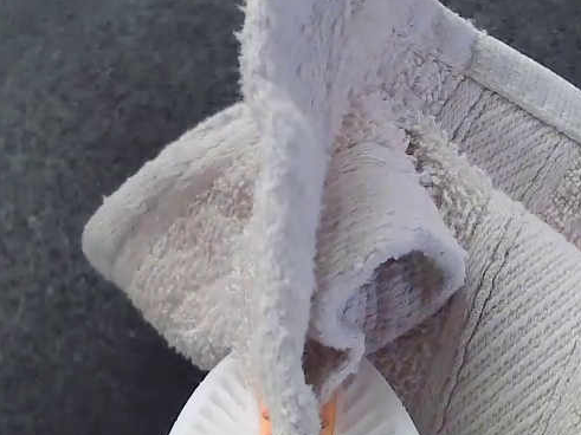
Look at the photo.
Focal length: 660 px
**For this image, is pixel (128,324) less than 30 centimeters away from the camera?**
yes

**For this image, is pixel (206,13) less than 20 centimeters away from the camera?**
no

**For this image, is pixel (24,393) less than 40 centimeters away from the camera?**
yes

**For this image, is pixel (31,417) less than 30 centimeters away from the camera?**
yes

**For this image, is pixel (131,12) less than 11 centimeters away from the camera?**
no

**For this image, is pixel (20,324) less than 9 centimeters away from the camera?**
no

**Tell me the distance between pixel (350,357) and pixel (131,12). (in centimetres)**
20.2

